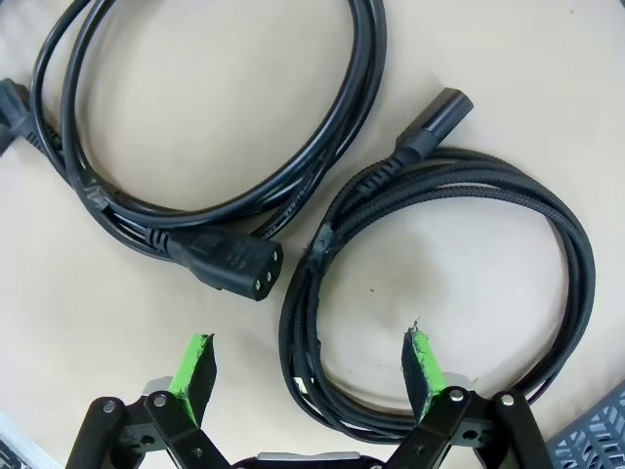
**Question:** Camera-to-point (521,430) range?
**Answer:** 85 mm.

**Question:** How far does point (25,210) sit from the smooth coil at (361,108)?
**Answer:** 189 mm.

**Question:** Depth to the smooth coil at (361,108), please.
**Answer:** 130 mm.

**Question:** Estimate the distance between the camera and point (152,154).
**Answer:** 145 mm.

